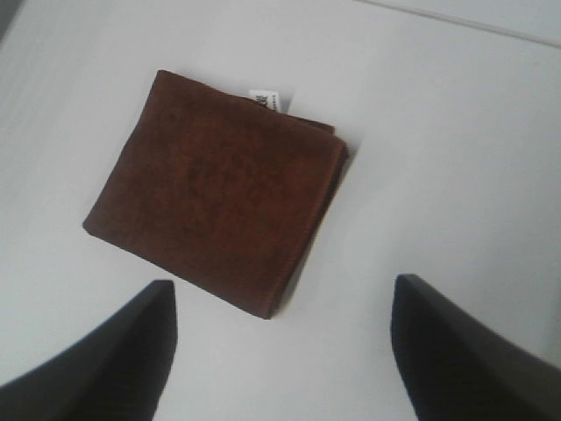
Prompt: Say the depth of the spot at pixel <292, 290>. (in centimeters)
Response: About 31.1 centimeters.

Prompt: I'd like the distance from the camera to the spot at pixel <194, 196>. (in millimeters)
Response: About 325 millimeters.

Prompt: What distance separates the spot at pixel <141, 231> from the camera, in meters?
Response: About 0.327 meters.

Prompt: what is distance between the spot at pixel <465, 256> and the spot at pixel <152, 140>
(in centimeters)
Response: About 24.2 centimeters.

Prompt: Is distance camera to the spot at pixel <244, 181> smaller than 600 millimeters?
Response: Yep.

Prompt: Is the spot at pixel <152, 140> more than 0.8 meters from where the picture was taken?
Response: Nope.

